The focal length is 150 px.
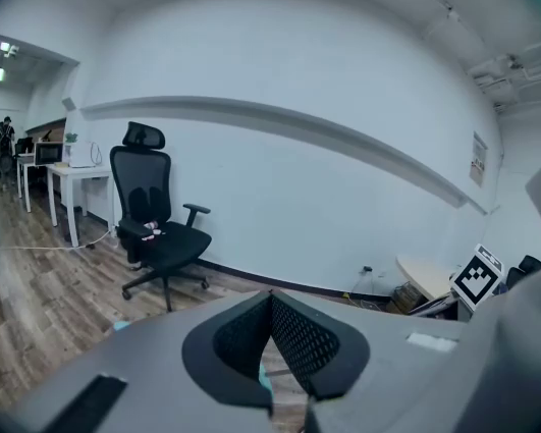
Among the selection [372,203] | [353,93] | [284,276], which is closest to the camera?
[353,93]

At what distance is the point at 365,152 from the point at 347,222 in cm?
61.1

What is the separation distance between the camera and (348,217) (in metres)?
1.244

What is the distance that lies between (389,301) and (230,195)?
208.2cm

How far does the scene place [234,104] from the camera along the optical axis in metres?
1.006

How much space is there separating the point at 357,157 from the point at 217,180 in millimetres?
1169

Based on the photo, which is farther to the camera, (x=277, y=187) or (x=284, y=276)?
(x=284, y=276)

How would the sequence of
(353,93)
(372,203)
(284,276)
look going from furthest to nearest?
(284,276) > (372,203) > (353,93)

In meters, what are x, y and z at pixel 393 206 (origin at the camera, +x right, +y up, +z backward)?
(1.121, 0.087, -1.184)

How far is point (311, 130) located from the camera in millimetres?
1082

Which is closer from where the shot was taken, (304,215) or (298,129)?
(298,129)

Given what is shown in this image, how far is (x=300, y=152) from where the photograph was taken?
113.3 centimetres

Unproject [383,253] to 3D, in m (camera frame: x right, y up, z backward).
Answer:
(1.119, -0.370, -1.312)

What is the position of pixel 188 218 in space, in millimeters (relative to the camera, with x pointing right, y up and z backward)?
(-686, -20, -1212)

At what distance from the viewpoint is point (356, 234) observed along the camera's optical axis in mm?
1282

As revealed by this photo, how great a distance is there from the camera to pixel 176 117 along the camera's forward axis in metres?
1.107

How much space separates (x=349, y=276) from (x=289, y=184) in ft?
3.592

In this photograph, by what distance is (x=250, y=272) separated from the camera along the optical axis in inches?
57.36

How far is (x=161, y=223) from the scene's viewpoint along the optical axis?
1.122 m

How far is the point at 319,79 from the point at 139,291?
2081 millimetres

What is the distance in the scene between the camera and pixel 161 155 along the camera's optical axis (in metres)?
1.055

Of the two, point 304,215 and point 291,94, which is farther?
point 304,215

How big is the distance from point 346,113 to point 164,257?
5.036 feet
